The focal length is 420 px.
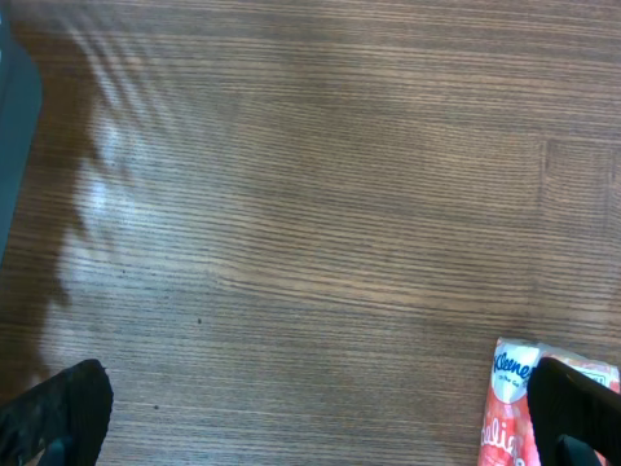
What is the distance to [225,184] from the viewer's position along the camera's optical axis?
0.717 feet

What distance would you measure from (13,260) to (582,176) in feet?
0.977

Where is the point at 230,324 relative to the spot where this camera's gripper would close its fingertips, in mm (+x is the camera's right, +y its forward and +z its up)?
(-41, 114, -11)

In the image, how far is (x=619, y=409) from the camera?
68 millimetres

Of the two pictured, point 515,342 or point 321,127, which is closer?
point 515,342

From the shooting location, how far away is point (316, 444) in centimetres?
20.1

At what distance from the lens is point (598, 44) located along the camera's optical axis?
0.746ft

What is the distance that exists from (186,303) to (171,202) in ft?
0.171

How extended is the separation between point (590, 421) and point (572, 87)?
0.211m

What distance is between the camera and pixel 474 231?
21.4cm

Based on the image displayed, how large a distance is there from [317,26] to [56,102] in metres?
0.146

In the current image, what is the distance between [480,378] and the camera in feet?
0.670

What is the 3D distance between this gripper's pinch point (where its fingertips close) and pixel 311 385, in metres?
0.117

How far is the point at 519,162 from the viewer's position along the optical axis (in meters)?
0.219

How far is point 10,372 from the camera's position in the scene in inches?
8.15

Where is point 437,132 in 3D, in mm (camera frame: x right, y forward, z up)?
(68, 221, 53)

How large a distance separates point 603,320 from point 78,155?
11.16 inches

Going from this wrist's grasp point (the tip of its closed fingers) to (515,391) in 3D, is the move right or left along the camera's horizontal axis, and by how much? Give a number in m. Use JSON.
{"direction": "right", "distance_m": 0.085}

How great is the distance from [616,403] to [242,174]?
7.21 inches

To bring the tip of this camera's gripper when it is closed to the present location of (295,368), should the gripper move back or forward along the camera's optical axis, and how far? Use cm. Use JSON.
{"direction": "forward", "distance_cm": 11.1}

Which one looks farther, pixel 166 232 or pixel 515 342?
pixel 166 232

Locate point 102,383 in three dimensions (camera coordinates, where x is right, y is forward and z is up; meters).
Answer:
(-0.046, 0.094, -0.034)

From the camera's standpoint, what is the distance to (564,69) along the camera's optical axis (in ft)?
0.740

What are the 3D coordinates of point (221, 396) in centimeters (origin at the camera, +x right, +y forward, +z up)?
(-4.3, 20.5, -8.0)
